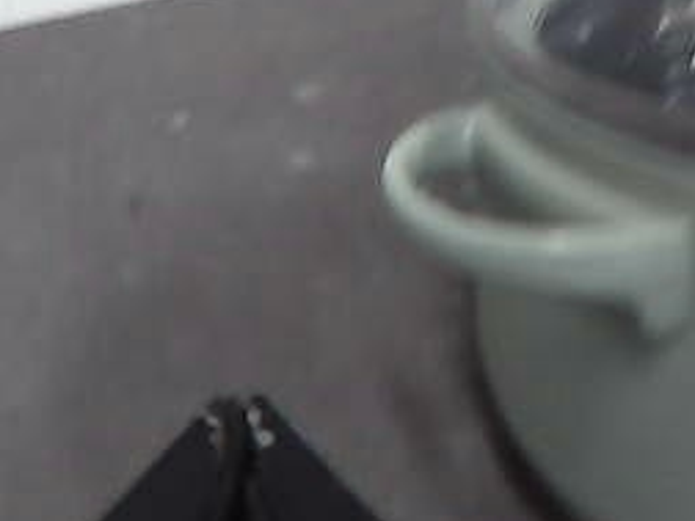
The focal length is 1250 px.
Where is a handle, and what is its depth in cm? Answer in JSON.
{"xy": [619, 252], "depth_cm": 23.7}
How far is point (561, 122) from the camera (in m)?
0.258
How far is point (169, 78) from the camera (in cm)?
67.3
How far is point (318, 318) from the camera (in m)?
0.445
